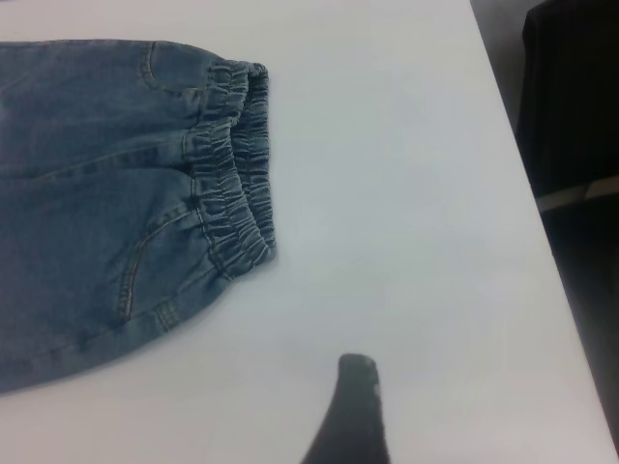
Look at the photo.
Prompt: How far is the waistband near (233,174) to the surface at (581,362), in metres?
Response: 0.307 m.

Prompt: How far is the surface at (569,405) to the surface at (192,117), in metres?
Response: 0.393 m.

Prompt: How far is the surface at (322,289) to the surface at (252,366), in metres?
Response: 0.082 m.

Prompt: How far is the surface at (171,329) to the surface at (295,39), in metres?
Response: 0.346 m.

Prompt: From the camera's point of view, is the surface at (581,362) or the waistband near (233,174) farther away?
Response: The waistband near (233,174).

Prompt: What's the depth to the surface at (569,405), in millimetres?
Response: 412 mm.

